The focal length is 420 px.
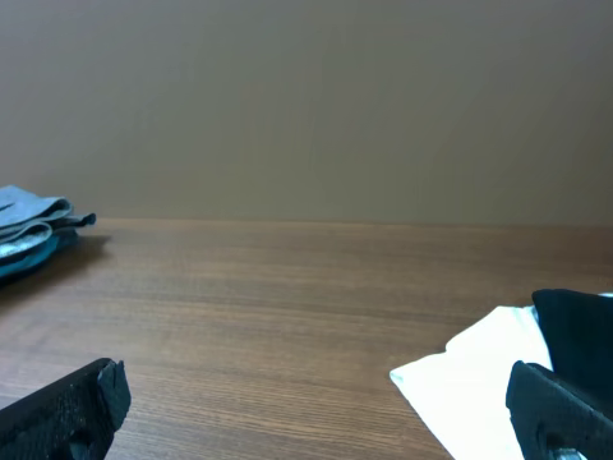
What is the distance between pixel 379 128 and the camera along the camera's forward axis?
1.826ft

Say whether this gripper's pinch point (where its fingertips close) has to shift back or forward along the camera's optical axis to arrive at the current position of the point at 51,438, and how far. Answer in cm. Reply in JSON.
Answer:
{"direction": "back", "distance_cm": 2.3}

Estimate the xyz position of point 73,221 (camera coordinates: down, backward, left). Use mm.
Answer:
(-12, -592, 329)

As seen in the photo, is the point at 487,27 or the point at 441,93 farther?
the point at 441,93

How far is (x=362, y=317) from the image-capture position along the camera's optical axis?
0.418m

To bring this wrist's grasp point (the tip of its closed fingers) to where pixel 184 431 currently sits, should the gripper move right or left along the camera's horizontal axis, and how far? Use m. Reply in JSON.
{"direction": "left", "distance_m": 0.094}

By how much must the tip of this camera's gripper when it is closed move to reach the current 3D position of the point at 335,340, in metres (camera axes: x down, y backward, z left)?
(0.070, -0.296, -0.025)

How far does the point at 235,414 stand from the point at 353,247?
292 mm

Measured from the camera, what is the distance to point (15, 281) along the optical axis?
0.548 m

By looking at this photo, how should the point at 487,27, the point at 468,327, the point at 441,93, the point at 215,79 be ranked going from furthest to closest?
the point at 215,79 → the point at 441,93 → the point at 487,27 → the point at 468,327

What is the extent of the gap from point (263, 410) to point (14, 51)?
65.3 centimetres

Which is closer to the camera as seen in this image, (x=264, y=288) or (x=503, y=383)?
(x=503, y=383)

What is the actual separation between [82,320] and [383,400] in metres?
0.335

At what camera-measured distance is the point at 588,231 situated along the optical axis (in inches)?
21.31

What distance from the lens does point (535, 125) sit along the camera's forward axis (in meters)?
0.510

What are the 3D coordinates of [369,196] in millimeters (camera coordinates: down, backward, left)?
(-50, -605, -93)

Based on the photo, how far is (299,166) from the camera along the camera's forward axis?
1.998ft

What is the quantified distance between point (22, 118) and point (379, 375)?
2.272 ft

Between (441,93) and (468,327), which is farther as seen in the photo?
(441,93)

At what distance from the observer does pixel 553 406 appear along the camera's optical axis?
0.078 meters

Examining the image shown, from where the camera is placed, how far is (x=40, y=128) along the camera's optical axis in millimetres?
683

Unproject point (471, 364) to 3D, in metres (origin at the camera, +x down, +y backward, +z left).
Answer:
(0.107, -0.325, -0.132)

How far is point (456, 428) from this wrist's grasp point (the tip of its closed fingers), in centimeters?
24.3

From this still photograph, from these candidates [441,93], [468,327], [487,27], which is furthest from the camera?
[441,93]

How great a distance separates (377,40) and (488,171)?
226 millimetres

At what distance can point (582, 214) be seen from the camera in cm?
54.6

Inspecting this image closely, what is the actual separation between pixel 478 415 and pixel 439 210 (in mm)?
347
